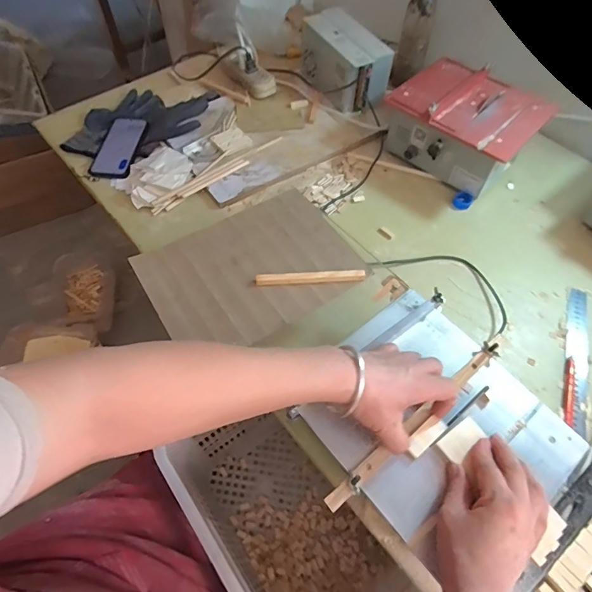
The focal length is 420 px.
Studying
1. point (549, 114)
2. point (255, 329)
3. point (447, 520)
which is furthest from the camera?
point (549, 114)

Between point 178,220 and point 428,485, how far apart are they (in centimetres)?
58.1

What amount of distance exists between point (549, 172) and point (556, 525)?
26.39 inches

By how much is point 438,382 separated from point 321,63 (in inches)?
29.31

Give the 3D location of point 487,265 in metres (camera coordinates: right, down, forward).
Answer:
(0.324, -0.052, 0.702)

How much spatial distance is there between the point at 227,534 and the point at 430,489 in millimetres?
554

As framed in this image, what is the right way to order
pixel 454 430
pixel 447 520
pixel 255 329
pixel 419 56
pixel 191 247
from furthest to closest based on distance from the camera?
pixel 419 56, pixel 191 247, pixel 255 329, pixel 454 430, pixel 447 520

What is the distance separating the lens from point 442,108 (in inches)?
28.16

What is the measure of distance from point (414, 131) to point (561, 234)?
12.62 inches

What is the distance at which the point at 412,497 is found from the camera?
1.402ft

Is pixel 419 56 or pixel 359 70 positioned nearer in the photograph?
pixel 359 70

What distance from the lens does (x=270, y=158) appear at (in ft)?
2.660

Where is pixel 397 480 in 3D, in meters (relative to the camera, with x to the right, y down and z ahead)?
(0.107, 0.194, 0.436)

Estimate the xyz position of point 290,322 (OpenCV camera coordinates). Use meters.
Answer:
(-0.007, 0.034, 0.533)

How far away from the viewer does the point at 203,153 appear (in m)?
0.805

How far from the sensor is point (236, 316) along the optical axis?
0.533 meters

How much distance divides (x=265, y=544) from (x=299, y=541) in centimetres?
6.6

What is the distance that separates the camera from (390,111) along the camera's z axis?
0.859m

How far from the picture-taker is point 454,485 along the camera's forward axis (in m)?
0.408

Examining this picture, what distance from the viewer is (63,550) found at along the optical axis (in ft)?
1.504

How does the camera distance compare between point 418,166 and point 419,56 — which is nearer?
point 418,166

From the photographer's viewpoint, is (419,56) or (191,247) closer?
(191,247)

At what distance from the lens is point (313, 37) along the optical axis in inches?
34.65
